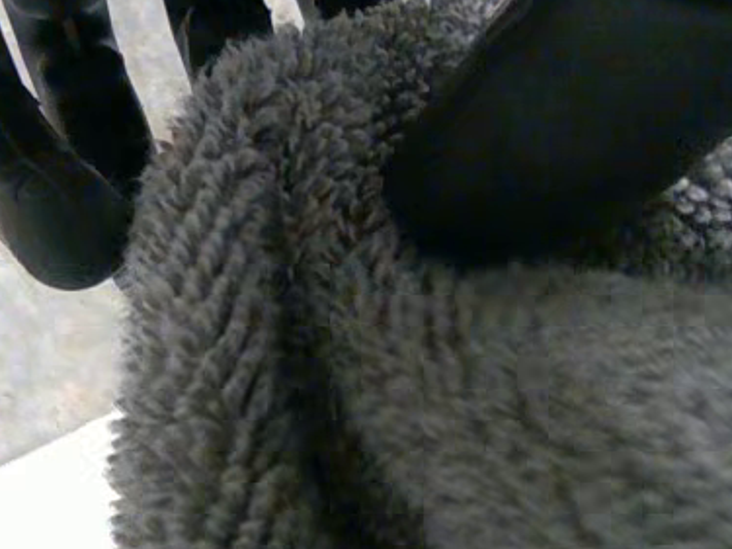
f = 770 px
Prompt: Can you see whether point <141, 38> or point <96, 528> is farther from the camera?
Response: point <141, 38>

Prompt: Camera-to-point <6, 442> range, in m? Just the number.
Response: 0.544

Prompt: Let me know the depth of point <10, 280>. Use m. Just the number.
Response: 0.539

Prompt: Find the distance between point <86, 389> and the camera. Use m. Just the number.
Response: 0.573

